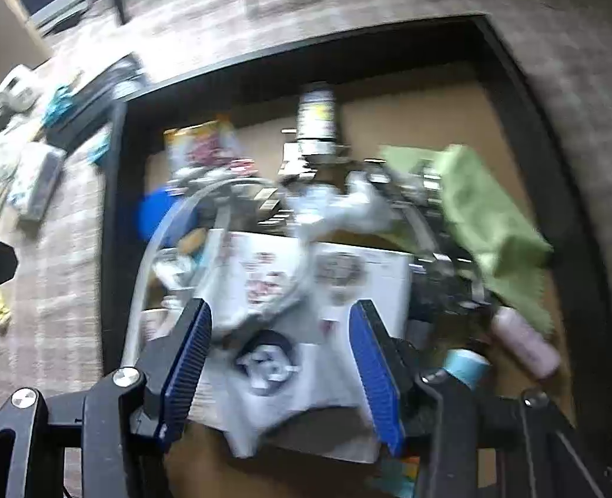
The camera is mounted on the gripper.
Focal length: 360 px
Depth comparison between the surface at (33,127) and the surface at (452,36): which is farther?
The surface at (33,127).
From the camera, how far is the surface at (183,97)? (Unit: cm)
26.6 cm.
distance from the surface at (220,474) to the surface at (419,425)? (Unit: cm)
20.6 cm.
Please determine how far apart the surface at (493,148) and the surface at (33,127) are. (Unit: cm)
49.3 cm.
Check which of the surface at (419,425) and the surface at (220,474) is farther from the camera.
The surface at (220,474).
How far does the surface at (90,340) lie from the point of view of this shot? (Unit: cm)
25.7 cm.
What's the distance to the surface at (493,148) from the camera position? (Unit: cm)
23.9 cm.
